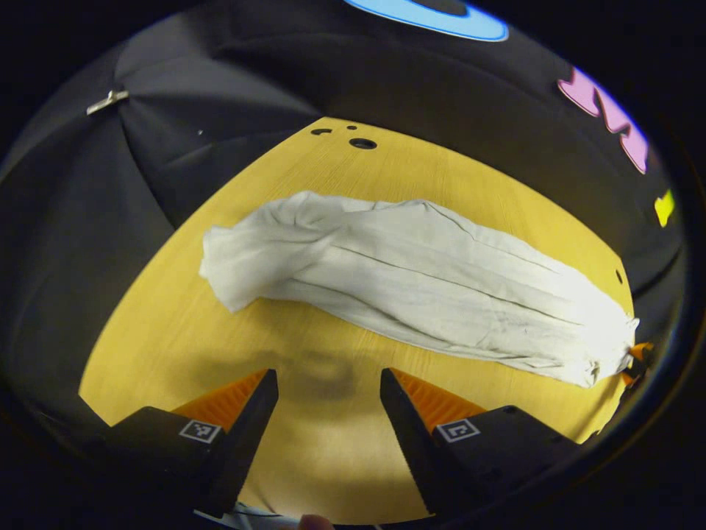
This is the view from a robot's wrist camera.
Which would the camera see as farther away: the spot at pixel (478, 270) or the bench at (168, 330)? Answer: The spot at pixel (478, 270)
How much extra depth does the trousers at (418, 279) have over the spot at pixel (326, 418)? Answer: Roughly 71 millimeters
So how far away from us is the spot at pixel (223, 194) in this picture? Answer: Roughly 283 millimeters
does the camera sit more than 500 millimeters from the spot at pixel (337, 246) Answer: No
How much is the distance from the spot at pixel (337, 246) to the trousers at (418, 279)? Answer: Roughly 85 millimeters
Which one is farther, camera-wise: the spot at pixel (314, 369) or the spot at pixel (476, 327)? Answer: The spot at pixel (476, 327)
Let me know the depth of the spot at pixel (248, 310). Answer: Roughly 192 millimeters
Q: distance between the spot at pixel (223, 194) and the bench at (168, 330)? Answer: Roughly 221 millimeters
